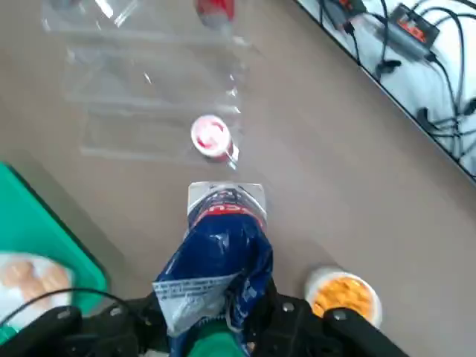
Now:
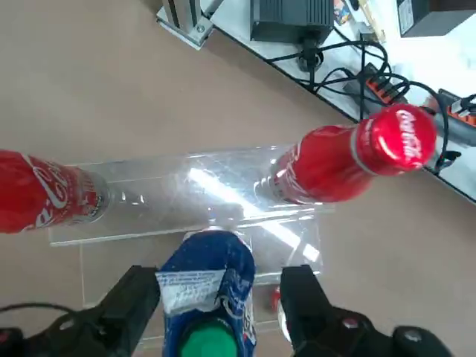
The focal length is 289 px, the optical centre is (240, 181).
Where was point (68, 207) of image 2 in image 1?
out of view
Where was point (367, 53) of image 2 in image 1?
out of view
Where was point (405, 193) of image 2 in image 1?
[344, 90]
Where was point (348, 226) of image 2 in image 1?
[286, 106]
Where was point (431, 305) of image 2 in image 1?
[342, 188]
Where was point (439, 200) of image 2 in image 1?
[374, 103]
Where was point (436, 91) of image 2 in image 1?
[398, 6]
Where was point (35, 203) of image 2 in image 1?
out of view
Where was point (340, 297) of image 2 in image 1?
[265, 161]
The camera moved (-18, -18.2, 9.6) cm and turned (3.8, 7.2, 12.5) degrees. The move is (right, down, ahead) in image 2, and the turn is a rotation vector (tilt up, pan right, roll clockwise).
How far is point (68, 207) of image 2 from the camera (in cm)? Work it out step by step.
Match in image 1: out of view, so can't triangulate
Depth ≈ 20.3 cm
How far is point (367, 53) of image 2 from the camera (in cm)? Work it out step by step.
Match in image 1: out of view, so can't triangulate
Depth ≈ 46.7 cm
